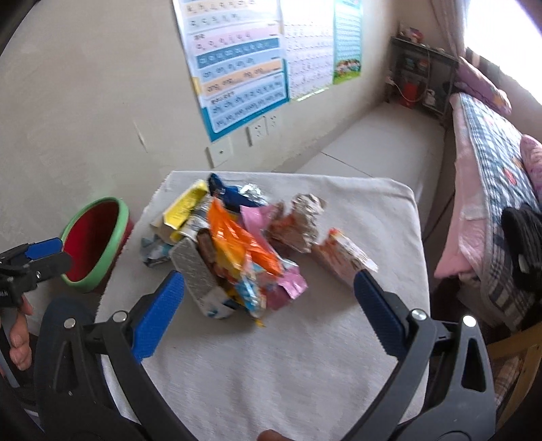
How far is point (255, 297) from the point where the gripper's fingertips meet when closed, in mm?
75

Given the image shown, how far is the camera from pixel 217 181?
32.9cm

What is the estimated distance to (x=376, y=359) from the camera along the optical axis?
19.1cm

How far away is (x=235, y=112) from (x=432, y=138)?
1.586 m

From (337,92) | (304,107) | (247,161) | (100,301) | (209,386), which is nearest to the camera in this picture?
(209,386)

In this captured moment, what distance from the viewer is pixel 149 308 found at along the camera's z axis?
7.2 cm

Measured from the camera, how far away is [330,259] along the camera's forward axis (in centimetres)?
26.8

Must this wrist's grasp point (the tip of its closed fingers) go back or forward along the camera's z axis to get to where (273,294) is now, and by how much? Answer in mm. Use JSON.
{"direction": "forward", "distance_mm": 111}

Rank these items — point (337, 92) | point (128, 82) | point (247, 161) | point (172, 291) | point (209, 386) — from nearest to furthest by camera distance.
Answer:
point (172, 291)
point (209, 386)
point (128, 82)
point (247, 161)
point (337, 92)

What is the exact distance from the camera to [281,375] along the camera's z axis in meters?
0.199

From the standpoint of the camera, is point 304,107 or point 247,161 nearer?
point 247,161

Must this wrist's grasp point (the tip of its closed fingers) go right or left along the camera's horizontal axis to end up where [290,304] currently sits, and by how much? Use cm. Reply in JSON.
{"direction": "right", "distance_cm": 2.6}

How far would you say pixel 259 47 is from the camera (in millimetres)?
535

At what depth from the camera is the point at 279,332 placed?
0.776 feet

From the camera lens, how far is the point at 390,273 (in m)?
0.264

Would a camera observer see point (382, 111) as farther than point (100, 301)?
Yes

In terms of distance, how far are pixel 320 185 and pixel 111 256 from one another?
1.382ft

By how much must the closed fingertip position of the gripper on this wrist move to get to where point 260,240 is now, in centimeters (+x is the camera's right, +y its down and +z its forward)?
(-1.3, -0.2, 13.8)

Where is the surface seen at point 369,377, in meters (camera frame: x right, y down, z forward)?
(0.124, 0.206, 0.178)

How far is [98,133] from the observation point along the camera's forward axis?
346mm

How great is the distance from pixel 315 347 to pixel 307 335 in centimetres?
1.9

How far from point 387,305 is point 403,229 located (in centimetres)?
29.4

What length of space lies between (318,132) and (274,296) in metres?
1.044

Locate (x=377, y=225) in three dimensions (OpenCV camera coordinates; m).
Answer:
(0.180, 0.020, 0.318)

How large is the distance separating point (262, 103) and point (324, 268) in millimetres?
646

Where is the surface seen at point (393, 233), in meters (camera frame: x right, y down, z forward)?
(0.206, 0.034, 0.303)

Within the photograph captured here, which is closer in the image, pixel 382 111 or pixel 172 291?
pixel 172 291
